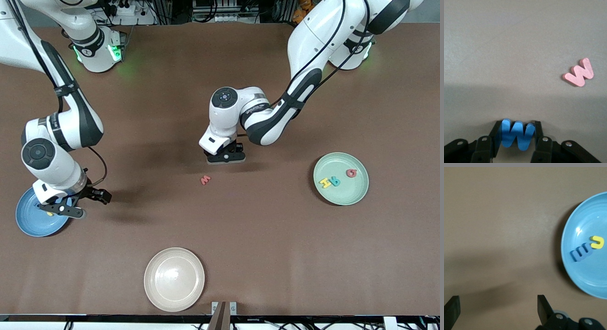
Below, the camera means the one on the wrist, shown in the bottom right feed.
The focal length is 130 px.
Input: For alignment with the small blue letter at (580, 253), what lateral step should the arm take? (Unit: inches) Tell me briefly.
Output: Should be 5.9 inches right.
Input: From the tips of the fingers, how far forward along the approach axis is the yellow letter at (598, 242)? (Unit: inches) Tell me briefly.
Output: Estimated 3.6 inches.
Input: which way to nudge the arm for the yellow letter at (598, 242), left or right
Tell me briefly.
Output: I'm going with right.
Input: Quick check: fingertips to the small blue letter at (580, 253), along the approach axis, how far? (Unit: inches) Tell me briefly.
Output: 3.4 inches in the pointing direction.
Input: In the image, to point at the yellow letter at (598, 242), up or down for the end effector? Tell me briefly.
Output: It's up.
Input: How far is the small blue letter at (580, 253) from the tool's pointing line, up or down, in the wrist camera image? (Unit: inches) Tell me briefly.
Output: Nudge it 1.6 inches up.
